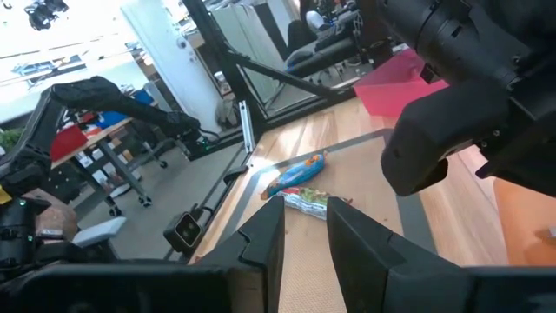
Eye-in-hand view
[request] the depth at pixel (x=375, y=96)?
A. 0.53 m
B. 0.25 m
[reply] A
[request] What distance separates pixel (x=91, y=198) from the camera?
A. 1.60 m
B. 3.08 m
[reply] B
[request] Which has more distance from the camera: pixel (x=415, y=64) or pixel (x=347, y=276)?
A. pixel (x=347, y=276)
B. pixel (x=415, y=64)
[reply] B
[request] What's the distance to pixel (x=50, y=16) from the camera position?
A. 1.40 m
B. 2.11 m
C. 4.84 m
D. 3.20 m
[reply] D
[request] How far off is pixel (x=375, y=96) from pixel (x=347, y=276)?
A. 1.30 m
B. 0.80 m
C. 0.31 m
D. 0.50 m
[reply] D
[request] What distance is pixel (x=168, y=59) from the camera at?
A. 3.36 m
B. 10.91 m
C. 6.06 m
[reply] A
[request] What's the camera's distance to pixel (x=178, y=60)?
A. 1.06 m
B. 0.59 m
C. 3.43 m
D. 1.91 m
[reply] C
